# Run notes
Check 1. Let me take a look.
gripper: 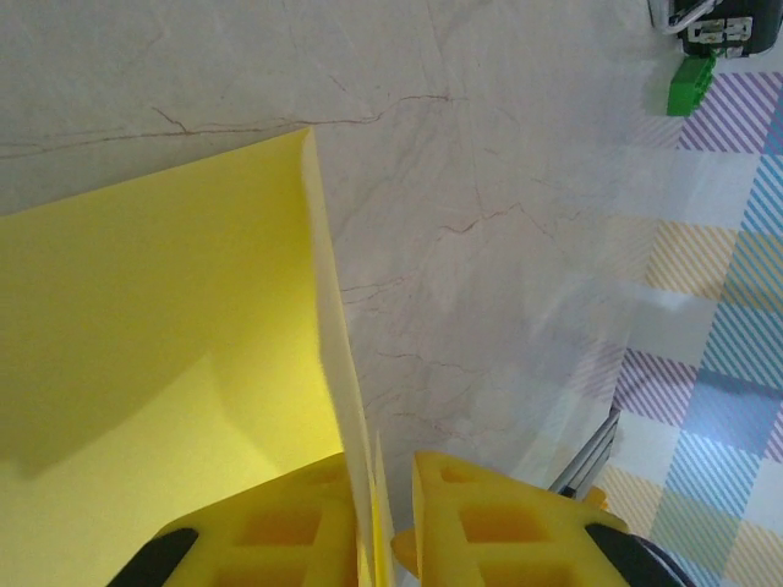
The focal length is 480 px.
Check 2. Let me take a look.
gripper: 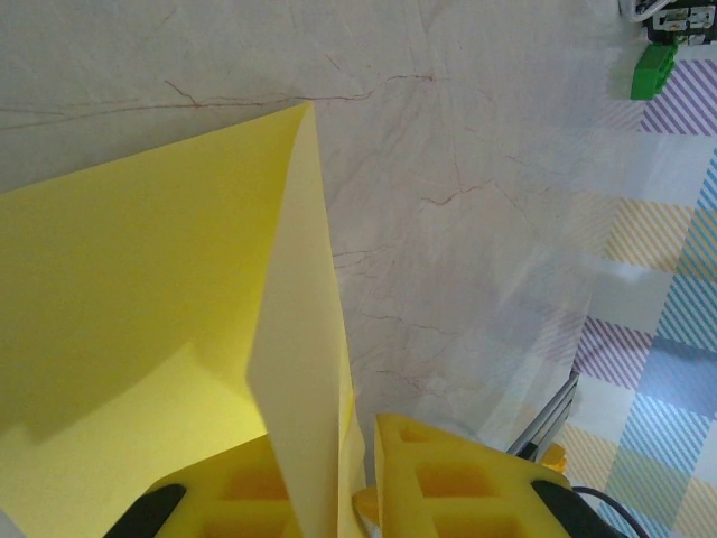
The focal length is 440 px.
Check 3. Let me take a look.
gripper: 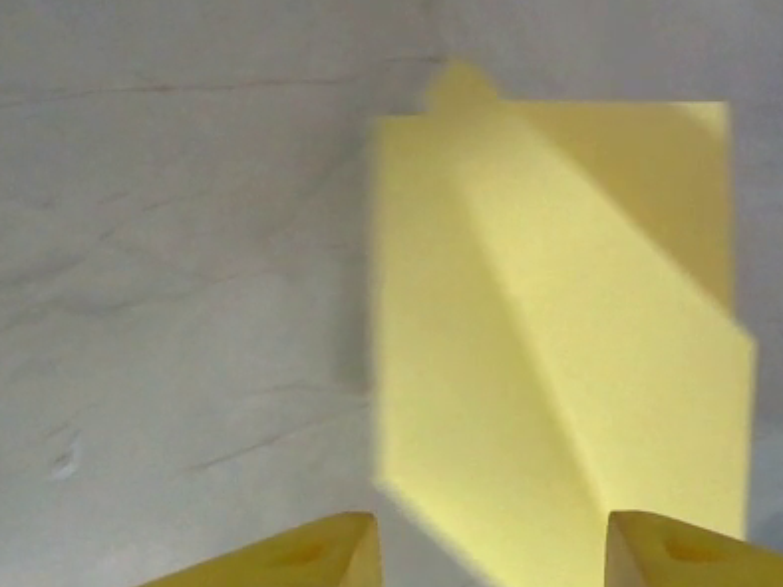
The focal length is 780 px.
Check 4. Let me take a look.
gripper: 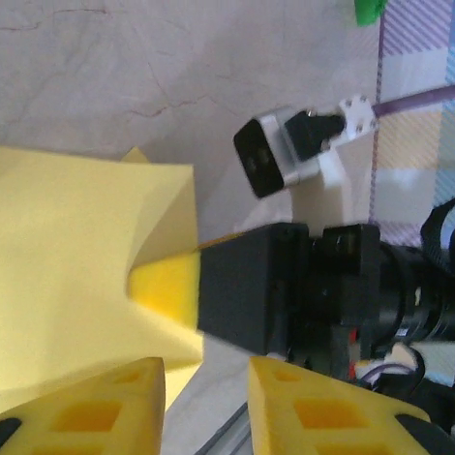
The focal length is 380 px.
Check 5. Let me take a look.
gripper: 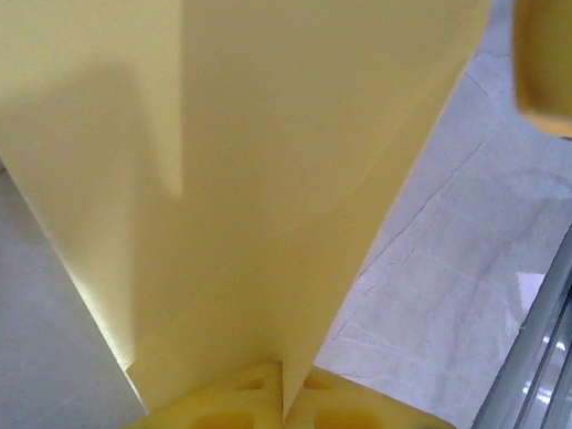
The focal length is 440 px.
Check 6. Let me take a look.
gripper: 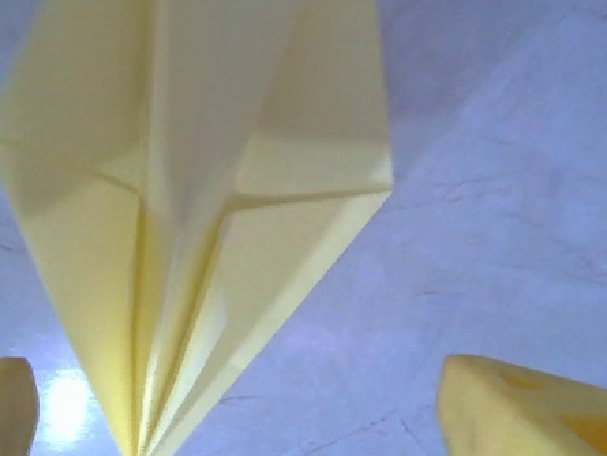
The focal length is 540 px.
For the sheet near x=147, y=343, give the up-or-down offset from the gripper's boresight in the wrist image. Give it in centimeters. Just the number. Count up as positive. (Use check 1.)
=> +2.0
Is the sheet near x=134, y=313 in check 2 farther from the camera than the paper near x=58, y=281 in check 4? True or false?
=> False.
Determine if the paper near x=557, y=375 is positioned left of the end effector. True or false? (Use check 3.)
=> False.
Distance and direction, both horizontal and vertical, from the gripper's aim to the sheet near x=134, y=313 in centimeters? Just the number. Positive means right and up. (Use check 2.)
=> [-4.8, +2.2]
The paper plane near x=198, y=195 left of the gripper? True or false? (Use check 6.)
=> True.
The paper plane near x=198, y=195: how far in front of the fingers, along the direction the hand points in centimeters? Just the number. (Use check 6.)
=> 8.4
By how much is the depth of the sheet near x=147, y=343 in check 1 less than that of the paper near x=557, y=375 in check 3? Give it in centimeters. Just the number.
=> 9.5
